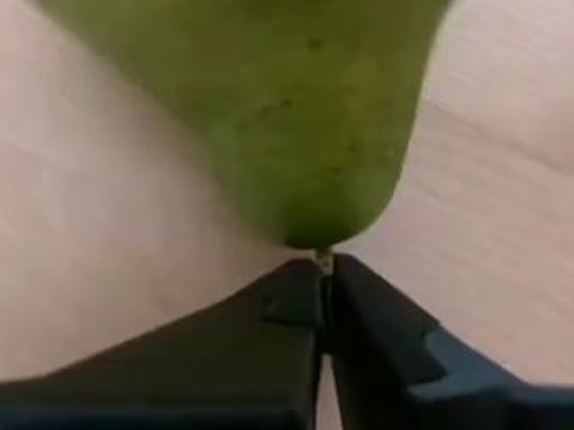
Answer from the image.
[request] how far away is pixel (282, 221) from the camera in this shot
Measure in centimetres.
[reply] 10.7 centimetres
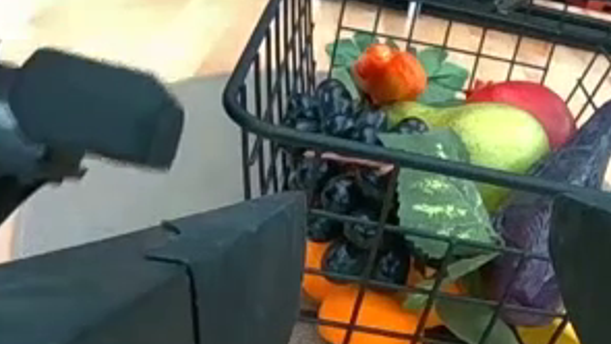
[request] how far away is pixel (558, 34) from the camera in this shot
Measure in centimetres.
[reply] 73.9 centimetres
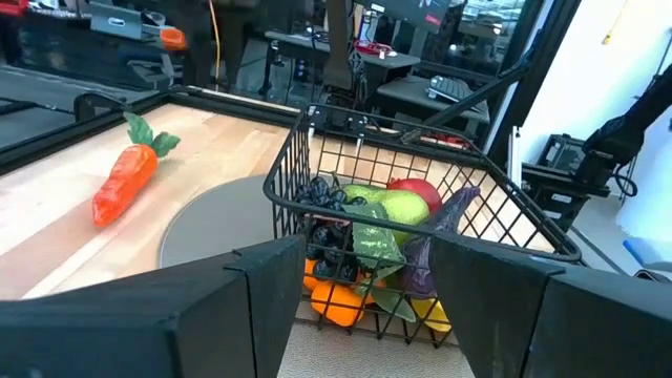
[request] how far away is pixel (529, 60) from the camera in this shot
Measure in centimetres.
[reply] 66.7 centimetres
